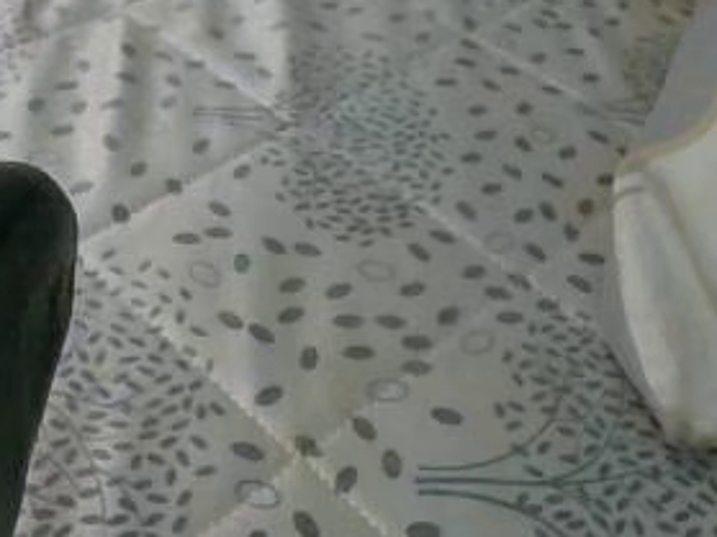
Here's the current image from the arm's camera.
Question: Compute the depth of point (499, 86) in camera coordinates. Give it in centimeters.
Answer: around 40.0 centimeters

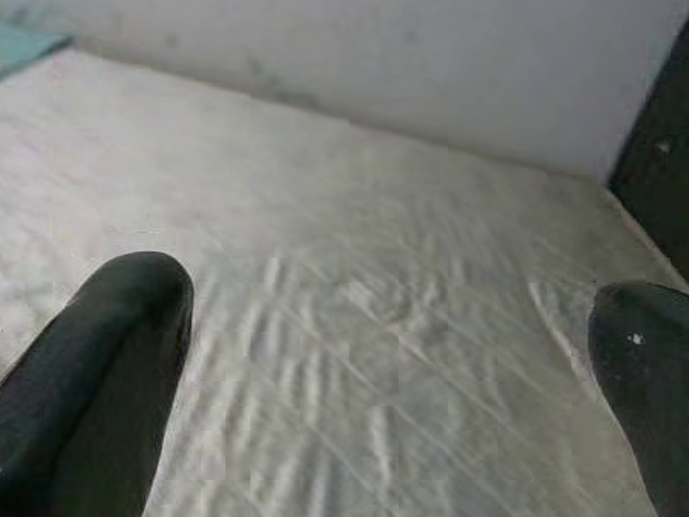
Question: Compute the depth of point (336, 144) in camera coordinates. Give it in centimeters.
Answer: around 119.3 centimeters

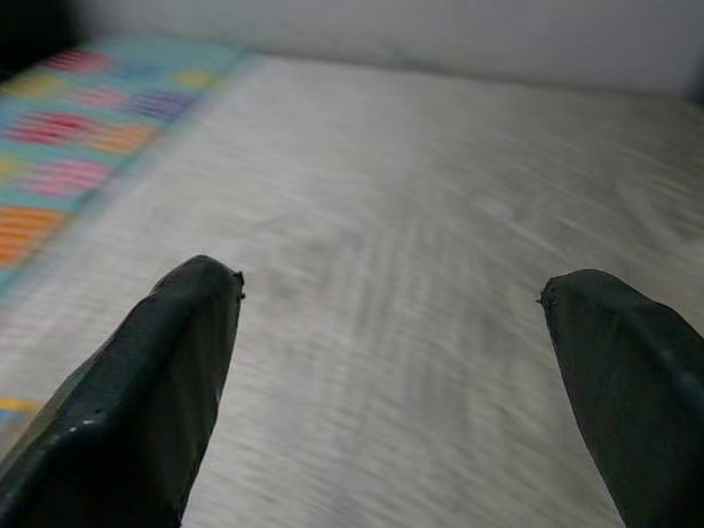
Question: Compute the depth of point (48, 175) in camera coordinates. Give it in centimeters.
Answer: around 83.5 centimeters

